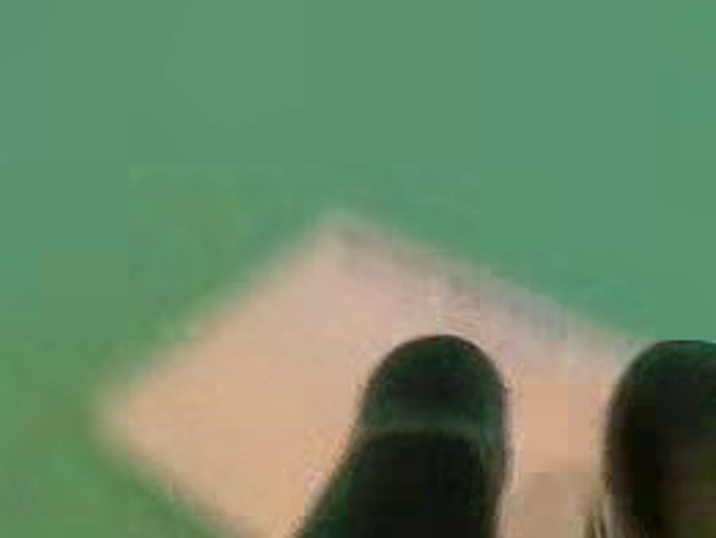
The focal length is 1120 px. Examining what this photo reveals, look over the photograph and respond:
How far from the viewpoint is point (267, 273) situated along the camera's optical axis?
0.20m

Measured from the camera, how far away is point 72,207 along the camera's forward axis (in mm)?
228

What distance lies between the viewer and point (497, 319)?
6.92 inches

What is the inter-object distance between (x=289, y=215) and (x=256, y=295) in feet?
0.07

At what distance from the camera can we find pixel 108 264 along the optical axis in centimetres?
21.2

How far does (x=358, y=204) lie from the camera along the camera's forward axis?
20.9 cm

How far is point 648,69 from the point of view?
222 mm

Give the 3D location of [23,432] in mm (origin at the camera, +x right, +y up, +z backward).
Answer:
(-53, -26, -186)

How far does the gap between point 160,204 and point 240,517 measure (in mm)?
82

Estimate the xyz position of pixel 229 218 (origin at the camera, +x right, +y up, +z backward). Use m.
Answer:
(-0.023, 0.009, -0.215)

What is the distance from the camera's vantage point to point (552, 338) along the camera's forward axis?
17.0 cm

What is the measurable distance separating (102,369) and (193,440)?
2.7 cm

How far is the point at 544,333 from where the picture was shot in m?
0.17

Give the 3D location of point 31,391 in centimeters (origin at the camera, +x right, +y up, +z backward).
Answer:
(-5.3, -2.0, -19.2)

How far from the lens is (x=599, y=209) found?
0.639ft
